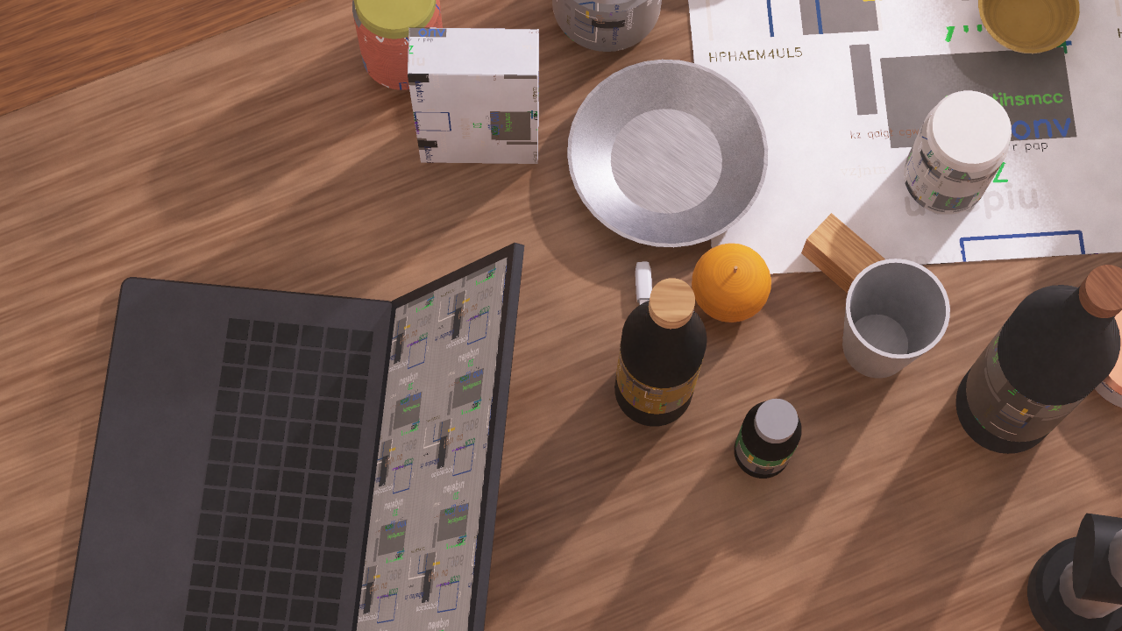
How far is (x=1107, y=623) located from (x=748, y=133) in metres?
0.460

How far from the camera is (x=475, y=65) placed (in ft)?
4.814

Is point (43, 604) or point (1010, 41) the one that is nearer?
point (43, 604)

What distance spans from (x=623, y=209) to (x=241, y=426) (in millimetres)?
338

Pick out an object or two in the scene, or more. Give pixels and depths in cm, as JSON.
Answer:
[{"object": "block", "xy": [839, 251], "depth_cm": 157.6}, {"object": "cup", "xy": [892, 316], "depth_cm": 159.3}]

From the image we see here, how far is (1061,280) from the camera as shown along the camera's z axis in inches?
63.40

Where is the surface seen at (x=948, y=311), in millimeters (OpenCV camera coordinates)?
(281, -3, 1500)

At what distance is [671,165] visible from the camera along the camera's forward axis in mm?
1628

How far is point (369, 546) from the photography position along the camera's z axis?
4.988ft

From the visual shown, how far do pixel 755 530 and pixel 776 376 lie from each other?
0.398 feet

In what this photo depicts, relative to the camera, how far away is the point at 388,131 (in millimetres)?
1640

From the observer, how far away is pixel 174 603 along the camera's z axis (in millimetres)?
1519

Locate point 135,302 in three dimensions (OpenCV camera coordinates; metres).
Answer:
(-0.326, -0.010, 1.585)

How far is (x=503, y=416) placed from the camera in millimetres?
1392

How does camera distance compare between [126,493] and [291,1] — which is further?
[291,1]

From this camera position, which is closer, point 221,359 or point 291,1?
point 221,359

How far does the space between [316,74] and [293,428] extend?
294 mm

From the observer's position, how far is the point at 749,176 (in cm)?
161.2
